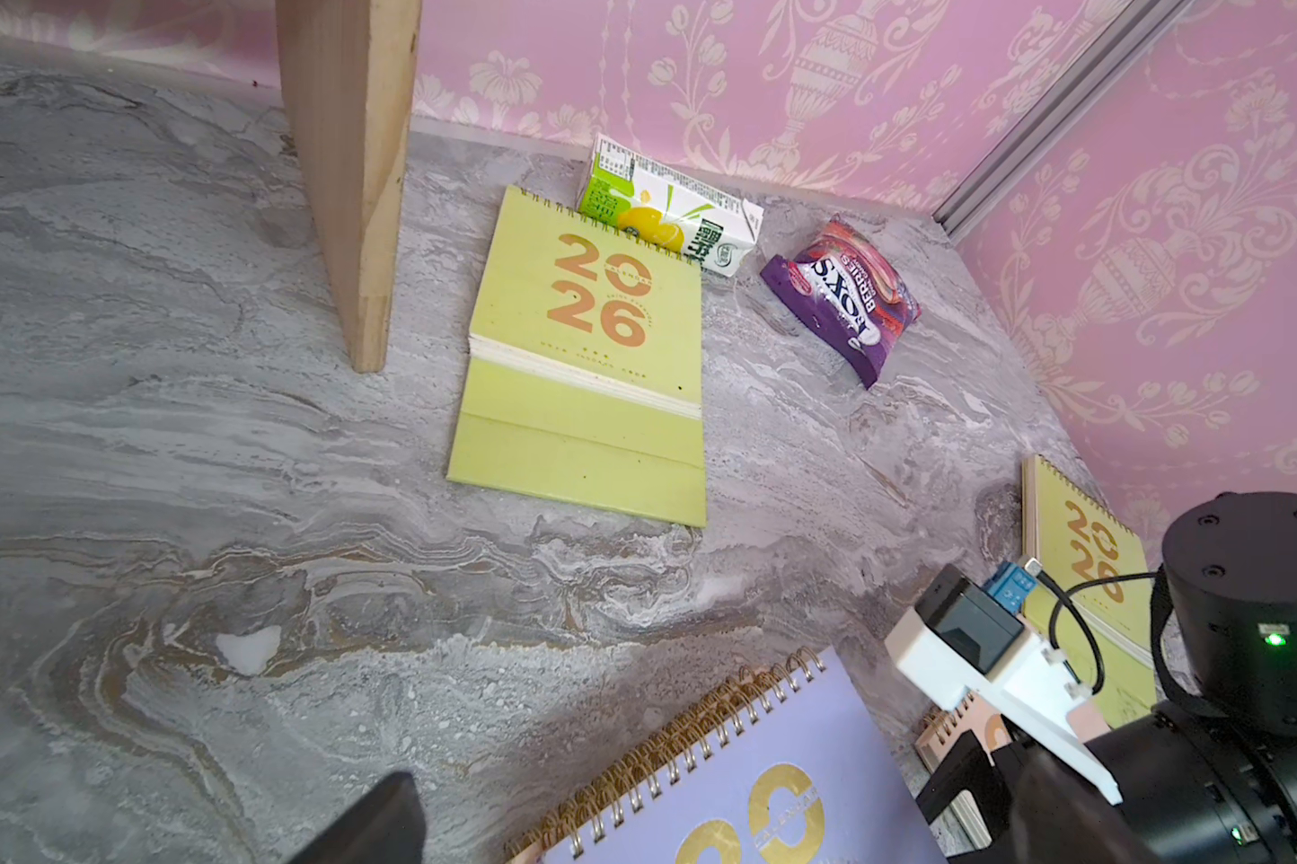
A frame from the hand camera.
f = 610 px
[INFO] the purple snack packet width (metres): 0.111
